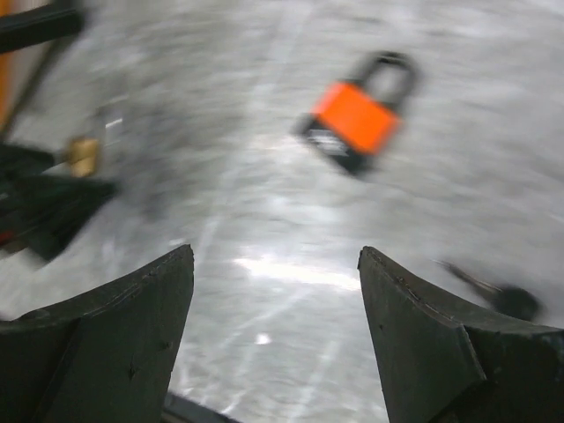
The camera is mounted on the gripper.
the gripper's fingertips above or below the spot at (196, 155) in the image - below
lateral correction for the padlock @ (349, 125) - right by 40 millimeters
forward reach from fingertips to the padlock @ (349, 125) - 83 millimeters
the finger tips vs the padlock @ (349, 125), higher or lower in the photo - lower
